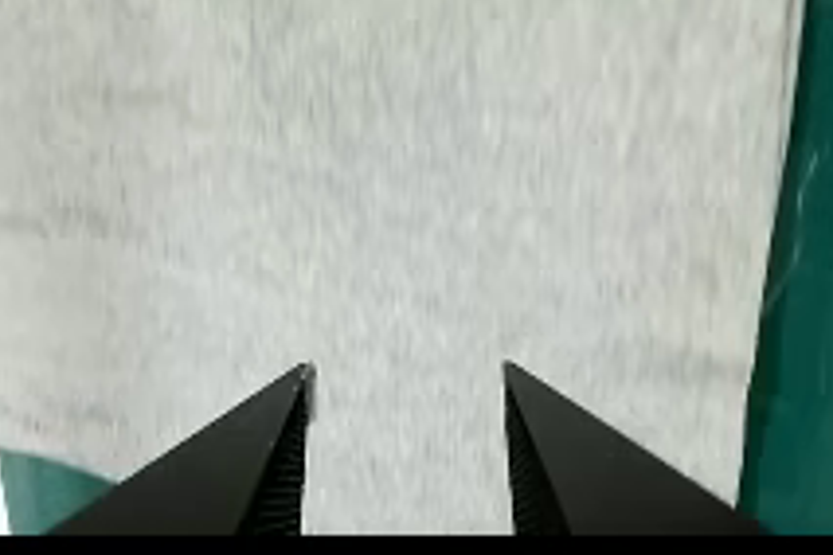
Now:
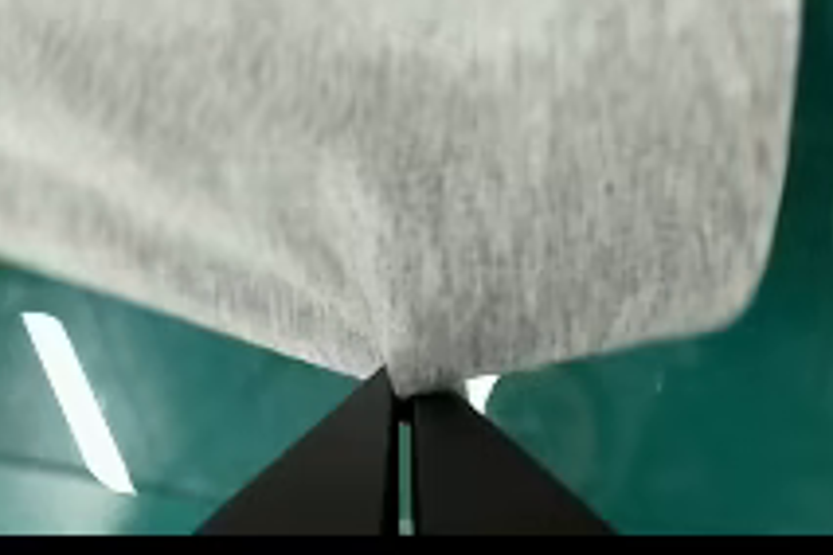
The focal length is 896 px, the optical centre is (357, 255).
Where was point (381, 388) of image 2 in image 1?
on the gripper
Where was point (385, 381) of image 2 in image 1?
on the gripper
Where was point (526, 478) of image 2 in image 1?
on the gripper
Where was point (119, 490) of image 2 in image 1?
out of view
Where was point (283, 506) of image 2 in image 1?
on the gripper
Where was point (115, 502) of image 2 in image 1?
out of view
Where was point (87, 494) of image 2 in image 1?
out of view
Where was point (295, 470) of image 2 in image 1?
on the gripper
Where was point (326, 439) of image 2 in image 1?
on the gripper
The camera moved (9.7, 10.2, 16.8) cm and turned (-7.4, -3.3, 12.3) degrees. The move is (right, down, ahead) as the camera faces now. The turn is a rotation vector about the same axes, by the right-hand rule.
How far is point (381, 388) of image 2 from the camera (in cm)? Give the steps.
Match in image 1: it moves with the camera, so can't triangulate
Estimated depth ≈ 15.4 cm
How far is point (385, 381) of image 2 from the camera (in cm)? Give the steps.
Match in image 1: it moves with the camera, so can't triangulate
Estimated depth ≈ 15.8 cm
